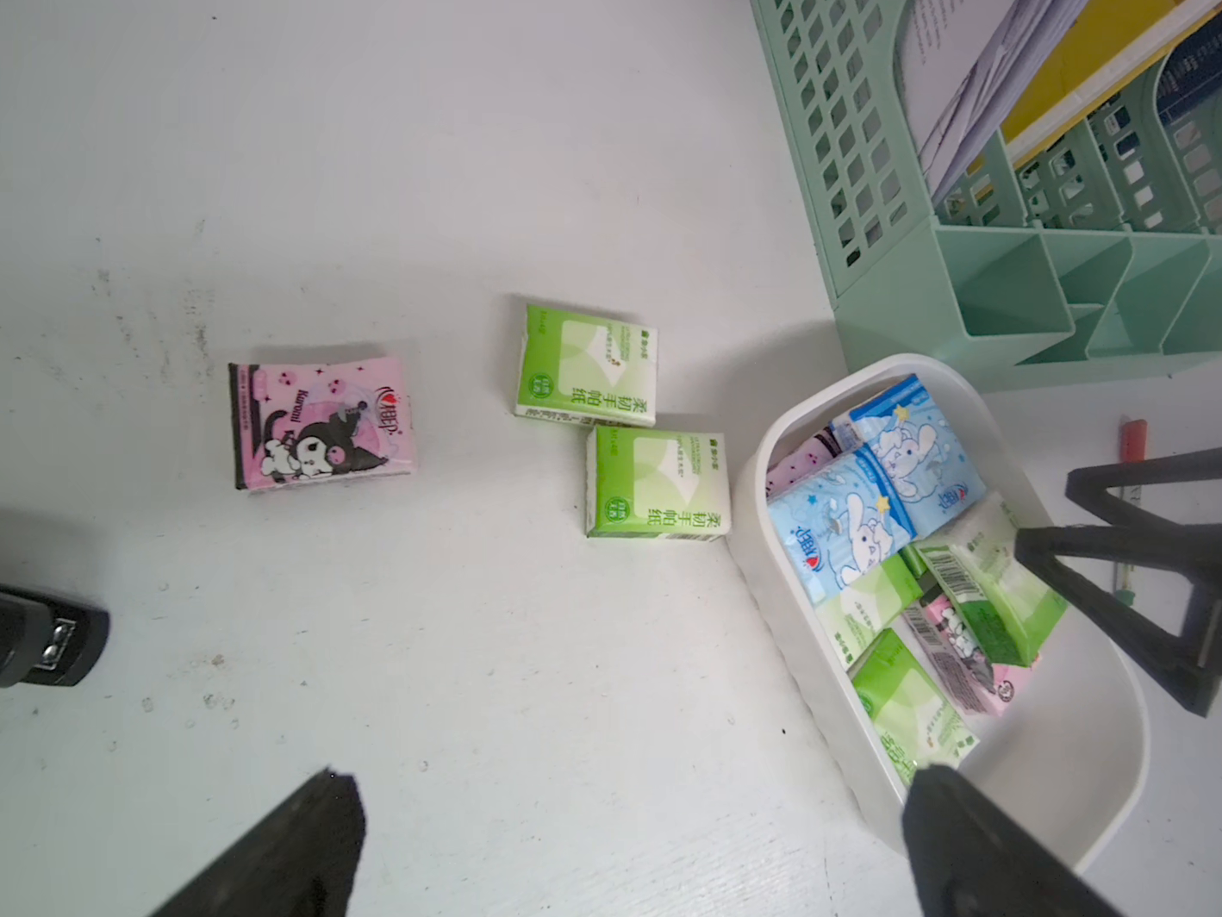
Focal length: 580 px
The real-world width of the pink pack located at (322,419) is close to 50 millimeters.
The real-world width of the green pack located at (587,358) is close to 70 millimeters.
Of the pink pack located at (322,419) and the green pack located at (587,358), the one sitting further away is the green pack.
